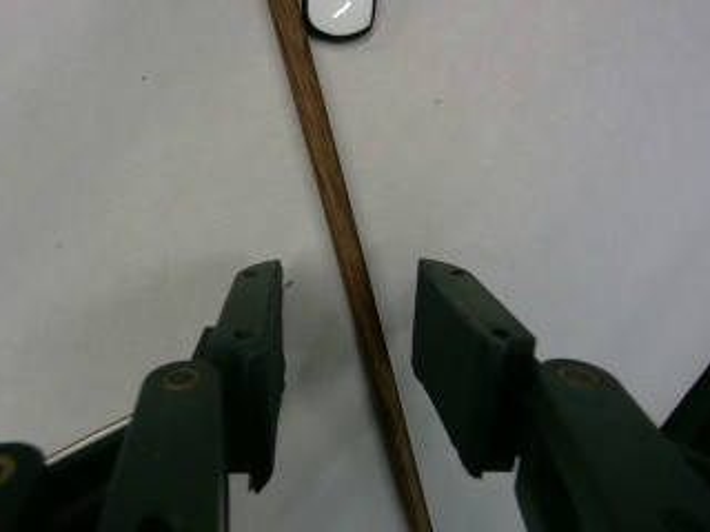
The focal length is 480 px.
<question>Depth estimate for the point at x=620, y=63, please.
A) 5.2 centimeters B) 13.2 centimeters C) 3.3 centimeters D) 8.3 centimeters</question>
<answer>B) 13.2 centimeters</answer>
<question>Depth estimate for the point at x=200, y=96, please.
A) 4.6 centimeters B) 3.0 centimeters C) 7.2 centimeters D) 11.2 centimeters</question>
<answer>D) 11.2 centimeters</answer>
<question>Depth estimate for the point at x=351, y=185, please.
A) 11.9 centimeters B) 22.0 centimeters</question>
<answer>A) 11.9 centimeters</answer>
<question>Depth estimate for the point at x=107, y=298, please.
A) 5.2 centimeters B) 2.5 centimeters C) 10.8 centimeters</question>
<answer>C) 10.8 centimeters</answer>
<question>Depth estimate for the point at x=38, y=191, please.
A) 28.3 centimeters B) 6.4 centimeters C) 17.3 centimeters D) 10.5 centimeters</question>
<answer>D) 10.5 centimeters</answer>
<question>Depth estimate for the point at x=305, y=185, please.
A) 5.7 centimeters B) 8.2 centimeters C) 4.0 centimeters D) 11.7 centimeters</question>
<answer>D) 11.7 centimeters</answer>
